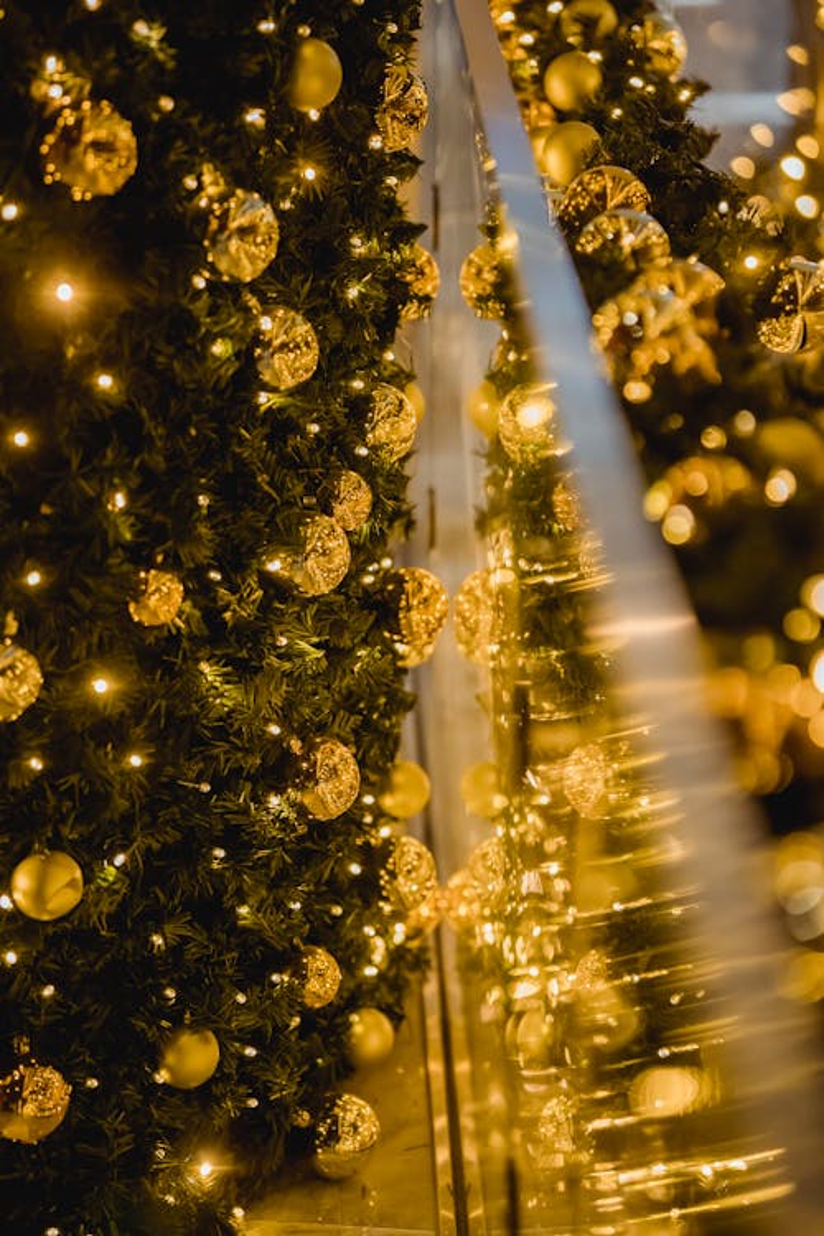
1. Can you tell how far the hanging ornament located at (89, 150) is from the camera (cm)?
143.1
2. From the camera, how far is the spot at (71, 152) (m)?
1.431
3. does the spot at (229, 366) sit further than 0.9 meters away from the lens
yes
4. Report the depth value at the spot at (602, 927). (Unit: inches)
70.3
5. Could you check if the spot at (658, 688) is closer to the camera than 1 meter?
no
